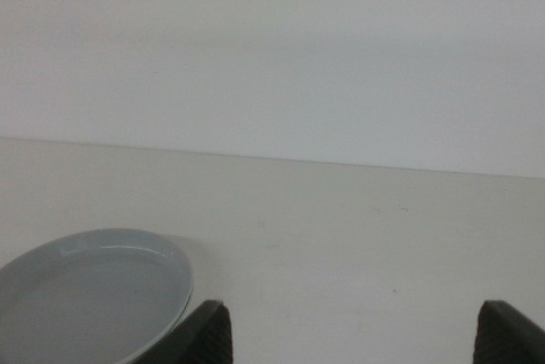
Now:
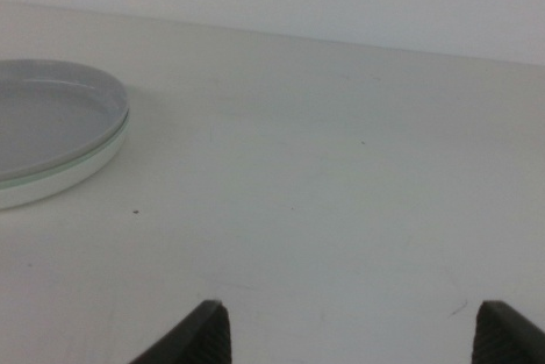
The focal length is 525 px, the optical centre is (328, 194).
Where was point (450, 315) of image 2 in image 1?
out of view
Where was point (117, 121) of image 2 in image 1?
[183, 296]
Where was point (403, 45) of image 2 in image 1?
[427, 165]
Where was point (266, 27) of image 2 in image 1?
[302, 154]
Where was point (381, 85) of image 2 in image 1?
[408, 215]
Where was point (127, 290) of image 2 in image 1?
out of view
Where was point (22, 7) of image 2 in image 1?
[89, 150]
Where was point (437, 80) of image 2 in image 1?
[460, 205]
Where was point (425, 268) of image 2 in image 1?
out of view
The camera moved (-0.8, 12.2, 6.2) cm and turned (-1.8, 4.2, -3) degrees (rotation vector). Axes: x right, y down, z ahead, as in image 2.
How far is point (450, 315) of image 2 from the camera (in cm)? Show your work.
Same point in image 1: out of view, so can't triangulate
Depth by eye ~ 30.7 cm
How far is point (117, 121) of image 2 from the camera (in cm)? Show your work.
Same point in image 1: (183, 296)
Lens distortion: small
Corrected for the turn = (183, 296) rotated by (1.8, -4.2, 3) degrees = (137, 272)
Disparity in y = 272 - 121 = 151 px
Pixels from centre = 272 - 194 = 78 px
Depth = (focal length * move down - pixels from centre * move ahead) / disparity = (525 * 12.2 - 78 * 6.2) / 151 = (6405 - 483.6) / 151 = 5921.4 / 151 = 39.2 cm
